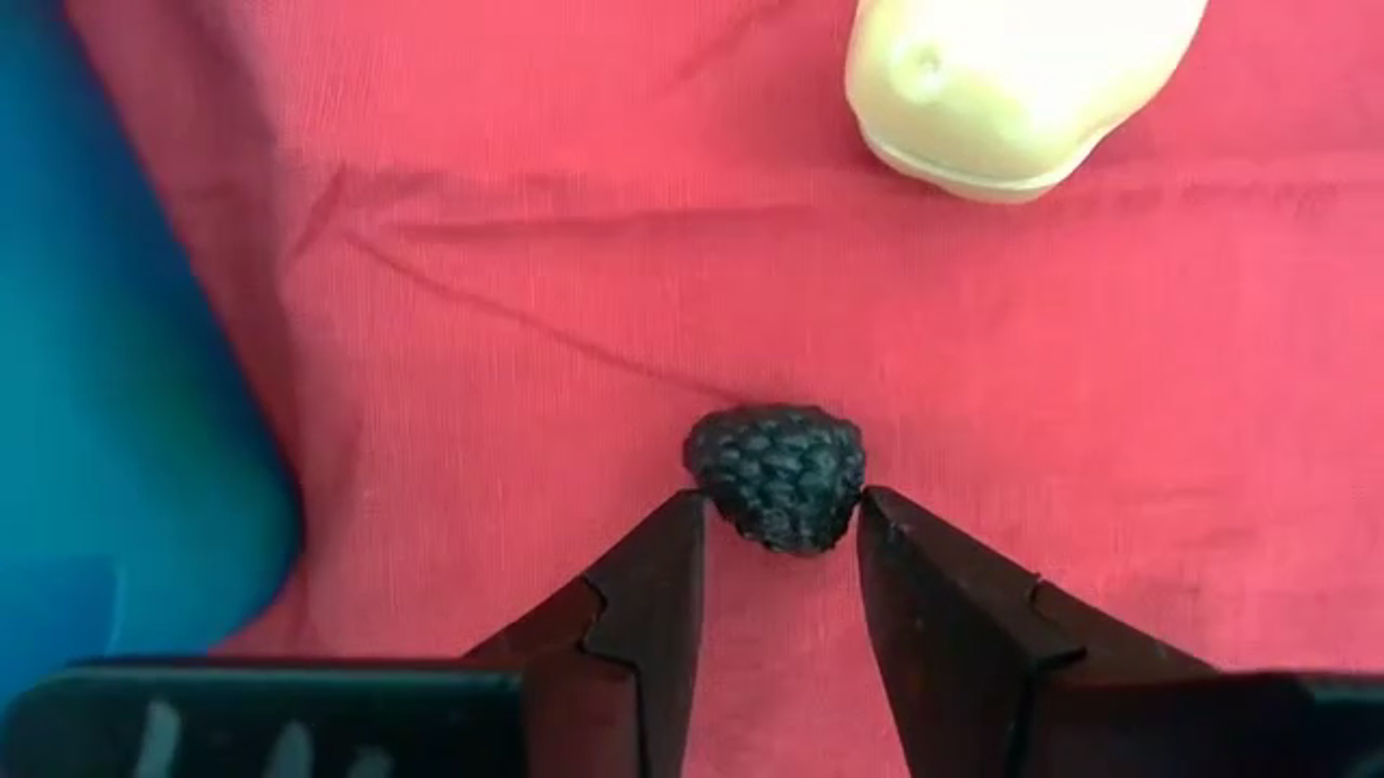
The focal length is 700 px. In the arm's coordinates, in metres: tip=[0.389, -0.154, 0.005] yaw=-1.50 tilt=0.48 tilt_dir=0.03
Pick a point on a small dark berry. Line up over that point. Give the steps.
Small dark berry: at (777, 476)
Spot straight below the gripper: (763, 519)
Offset right in the picture ≈ 0.001 m
Offset up in the picture ≈ 0.006 m
Picture right, in the arm's axes = (cos(yaw), sin(yaw)) = (cos(-1.50), sin(-1.50)) = (0.071, -0.997)
Picture up, in the arm's axes = (-sin(yaw), cos(yaw)) = (0.997, 0.071)
Move = offset right * picture right + offset up * picture up = 0.001 * (0.071, -0.997) + 0.006 * (0.997, 0.071) = (0.006, -0.001) m
Target = tip + move = (0.389, -0.154) + (0.006, -0.001) = (0.395, -0.155) m
Distance to move = sqrt(0.006^2 + (-0.001)^2) = 0.006 m
Lined up to begin with (within 0.02 m)? 0.006 < 0.02, so yes
